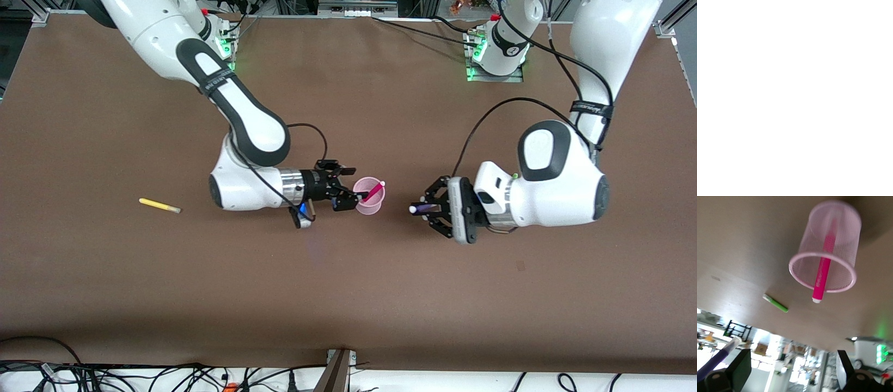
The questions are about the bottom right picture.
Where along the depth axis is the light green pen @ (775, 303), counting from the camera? approximately 0.645 m
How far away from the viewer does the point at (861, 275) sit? approximately 0.352 m
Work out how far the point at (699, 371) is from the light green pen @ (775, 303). approximately 0.379 m
